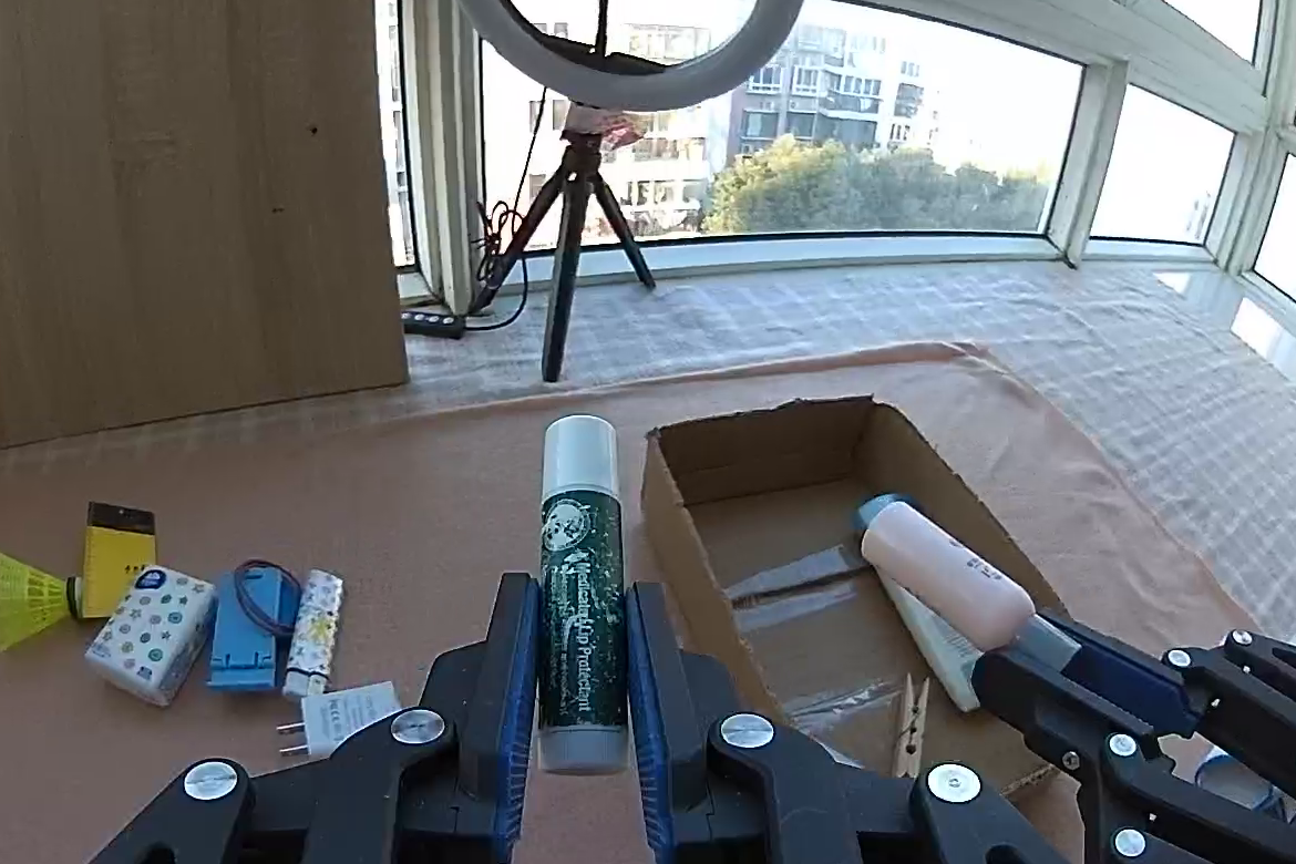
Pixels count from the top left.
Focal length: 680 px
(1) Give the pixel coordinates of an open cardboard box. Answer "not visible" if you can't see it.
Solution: (667, 499)
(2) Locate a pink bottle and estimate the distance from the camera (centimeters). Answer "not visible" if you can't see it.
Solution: (944, 573), 16 centimeters
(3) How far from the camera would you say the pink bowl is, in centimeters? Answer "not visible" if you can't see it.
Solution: not visible
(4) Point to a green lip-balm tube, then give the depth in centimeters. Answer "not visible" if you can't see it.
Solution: (580, 593), 11 centimeters
